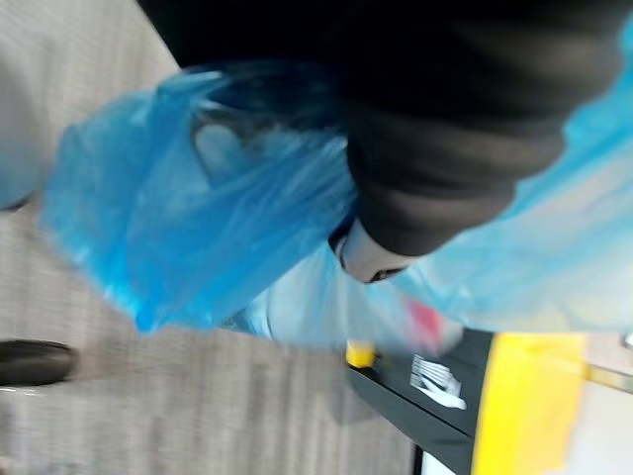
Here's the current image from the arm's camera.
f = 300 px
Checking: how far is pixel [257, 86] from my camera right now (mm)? Estimated at 84 millimeters.
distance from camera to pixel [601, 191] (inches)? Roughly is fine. Its depth is about 5 inches.
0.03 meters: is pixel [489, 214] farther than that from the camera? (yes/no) Yes.
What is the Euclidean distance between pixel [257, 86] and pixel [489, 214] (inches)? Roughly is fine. Straight line: 3 inches.
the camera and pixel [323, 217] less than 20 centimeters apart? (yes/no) Yes.
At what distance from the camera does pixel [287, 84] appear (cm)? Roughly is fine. Pixel [287, 84] sits about 8 centimeters away.
